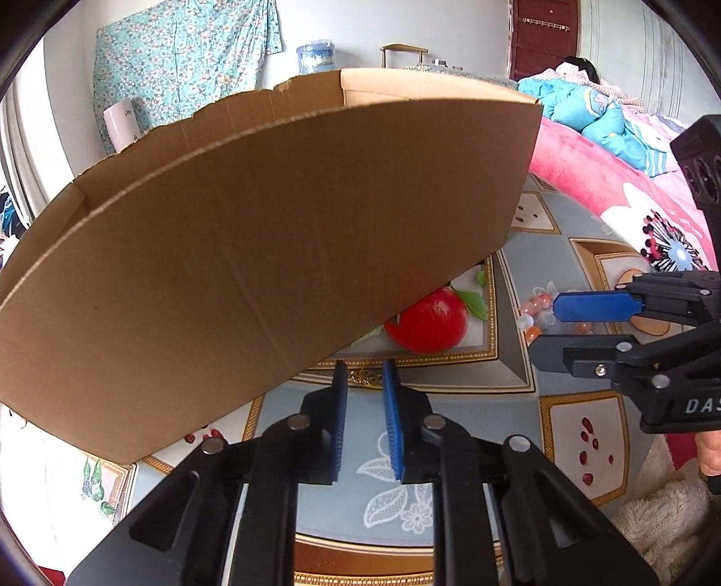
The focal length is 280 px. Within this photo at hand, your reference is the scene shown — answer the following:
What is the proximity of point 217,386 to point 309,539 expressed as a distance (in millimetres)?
76

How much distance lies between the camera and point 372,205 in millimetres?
85

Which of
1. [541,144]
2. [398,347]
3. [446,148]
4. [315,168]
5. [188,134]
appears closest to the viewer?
[315,168]

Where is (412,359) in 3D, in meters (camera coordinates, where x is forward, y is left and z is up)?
(0.136, -0.026, -0.028)

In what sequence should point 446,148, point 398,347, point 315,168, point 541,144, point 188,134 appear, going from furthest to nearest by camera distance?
point 541,144, point 188,134, point 398,347, point 446,148, point 315,168

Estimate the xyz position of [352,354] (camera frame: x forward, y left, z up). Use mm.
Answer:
(140, 4, -26)

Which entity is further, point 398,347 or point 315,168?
point 398,347

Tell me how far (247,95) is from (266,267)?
0.742 feet

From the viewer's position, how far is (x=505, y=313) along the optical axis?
5.89 inches

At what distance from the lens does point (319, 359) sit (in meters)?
0.136

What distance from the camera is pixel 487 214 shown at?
5.35 inches

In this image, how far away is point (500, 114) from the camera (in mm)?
84

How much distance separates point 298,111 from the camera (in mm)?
225

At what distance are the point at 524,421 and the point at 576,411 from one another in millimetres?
35

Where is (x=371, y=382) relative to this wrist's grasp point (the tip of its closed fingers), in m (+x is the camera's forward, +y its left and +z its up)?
(-0.001, -0.006, -0.003)

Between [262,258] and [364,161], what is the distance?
39 mm

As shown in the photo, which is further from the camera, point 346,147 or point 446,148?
point 446,148

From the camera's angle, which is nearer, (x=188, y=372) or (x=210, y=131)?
(x=188, y=372)

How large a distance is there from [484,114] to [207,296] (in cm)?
11.5

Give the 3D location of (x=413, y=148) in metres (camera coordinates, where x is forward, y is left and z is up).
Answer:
(0.076, -0.016, 0.049)

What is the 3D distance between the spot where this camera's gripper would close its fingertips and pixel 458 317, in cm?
6.5

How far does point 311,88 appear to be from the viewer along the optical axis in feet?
0.700

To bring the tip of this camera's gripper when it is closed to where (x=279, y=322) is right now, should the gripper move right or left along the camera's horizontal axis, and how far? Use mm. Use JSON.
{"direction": "left", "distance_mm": 29}

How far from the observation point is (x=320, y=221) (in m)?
0.077

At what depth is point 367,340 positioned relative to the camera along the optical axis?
0.145 meters

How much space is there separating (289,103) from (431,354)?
25.9 cm

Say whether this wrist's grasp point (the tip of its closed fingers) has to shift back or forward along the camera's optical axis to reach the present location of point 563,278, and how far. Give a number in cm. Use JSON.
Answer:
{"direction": "forward", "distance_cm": 3.3}
